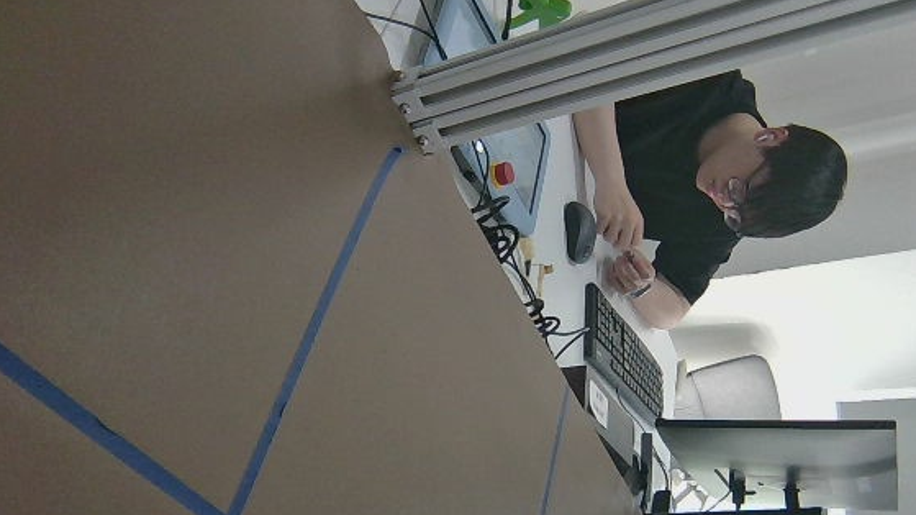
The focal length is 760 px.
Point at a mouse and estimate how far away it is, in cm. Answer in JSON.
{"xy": [580, 223], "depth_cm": 126.7}
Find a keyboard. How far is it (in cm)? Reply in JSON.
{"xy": [616, 353], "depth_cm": 139.8}
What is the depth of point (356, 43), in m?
0.59
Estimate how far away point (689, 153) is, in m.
1.54
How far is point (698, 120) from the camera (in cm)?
151.4
